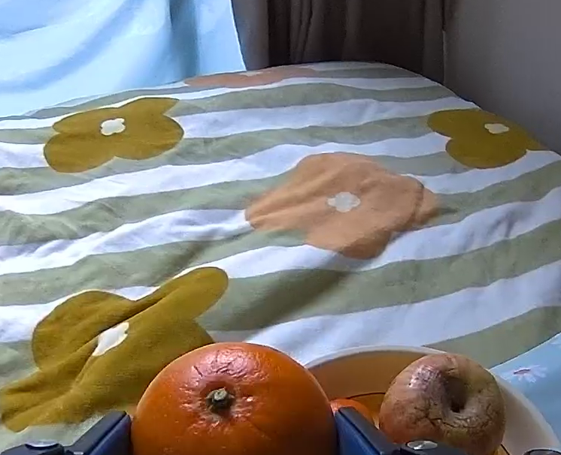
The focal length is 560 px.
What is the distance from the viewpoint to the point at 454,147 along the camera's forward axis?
3.302 feet

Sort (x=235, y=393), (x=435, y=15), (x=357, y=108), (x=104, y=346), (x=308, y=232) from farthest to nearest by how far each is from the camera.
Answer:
(x=435, y=15), (x=357, y=108), (x=308, y=232), (x=104, y=346), (x=235, y=393)

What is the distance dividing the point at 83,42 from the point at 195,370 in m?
1.408

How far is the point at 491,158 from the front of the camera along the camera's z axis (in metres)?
0.956

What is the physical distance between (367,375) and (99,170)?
0.716 metres

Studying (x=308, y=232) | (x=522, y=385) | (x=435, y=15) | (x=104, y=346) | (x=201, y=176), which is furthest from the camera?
(x=435, y=15)

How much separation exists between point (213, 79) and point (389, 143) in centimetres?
44.5

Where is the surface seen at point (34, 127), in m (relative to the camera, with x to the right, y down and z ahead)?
(-0.486, -0.212, 1.041)

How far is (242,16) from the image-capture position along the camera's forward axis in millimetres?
1383

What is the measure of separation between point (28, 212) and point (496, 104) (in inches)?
42.84

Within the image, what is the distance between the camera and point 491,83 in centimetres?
130.6

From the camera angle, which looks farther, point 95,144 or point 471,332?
point 95,144

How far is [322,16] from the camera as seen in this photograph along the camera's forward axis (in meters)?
1.397

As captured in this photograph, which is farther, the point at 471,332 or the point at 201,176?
the point at 201,176

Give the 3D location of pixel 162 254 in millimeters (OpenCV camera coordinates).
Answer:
(-162, 36, 759)

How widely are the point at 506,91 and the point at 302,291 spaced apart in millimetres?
883

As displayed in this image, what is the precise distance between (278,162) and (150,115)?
28.9cm

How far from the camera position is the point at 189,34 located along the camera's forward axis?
1.465m

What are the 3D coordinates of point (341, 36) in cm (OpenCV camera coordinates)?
(16.7, -51.4, 144.1)

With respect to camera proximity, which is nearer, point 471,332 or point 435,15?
point 471,332

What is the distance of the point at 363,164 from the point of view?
0.931m

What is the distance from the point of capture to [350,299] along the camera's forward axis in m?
0.689

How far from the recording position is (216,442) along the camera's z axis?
0.392 ft
